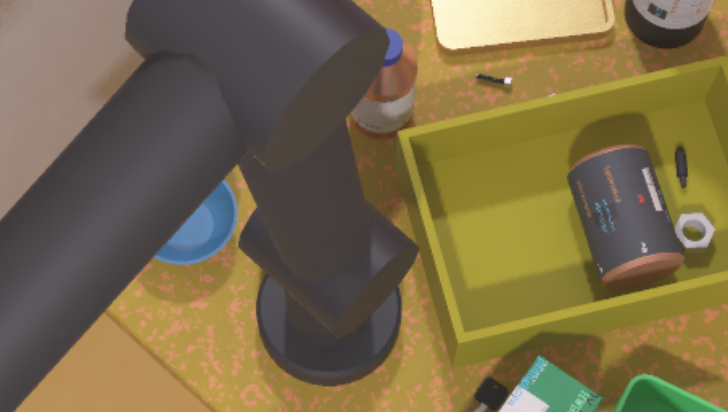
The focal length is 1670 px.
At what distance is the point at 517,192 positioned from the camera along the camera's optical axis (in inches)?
59.97

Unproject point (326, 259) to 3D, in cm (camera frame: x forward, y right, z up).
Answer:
(120.2, -2.7, -3.9)

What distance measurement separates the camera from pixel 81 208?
856 millimetres

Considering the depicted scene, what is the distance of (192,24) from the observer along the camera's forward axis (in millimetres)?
859

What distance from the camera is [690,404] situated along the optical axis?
142.1cm

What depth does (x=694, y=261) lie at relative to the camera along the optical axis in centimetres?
150.1

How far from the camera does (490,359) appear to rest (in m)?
1.467

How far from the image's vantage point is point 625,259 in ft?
4.684

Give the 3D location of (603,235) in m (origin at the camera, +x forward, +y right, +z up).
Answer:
(1.445, 0.205, -0.026)

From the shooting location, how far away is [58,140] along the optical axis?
2.057 meters

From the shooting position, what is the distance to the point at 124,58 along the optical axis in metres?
2.051

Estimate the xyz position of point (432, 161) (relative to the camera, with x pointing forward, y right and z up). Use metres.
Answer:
(1.530, 0.062, 0.040)
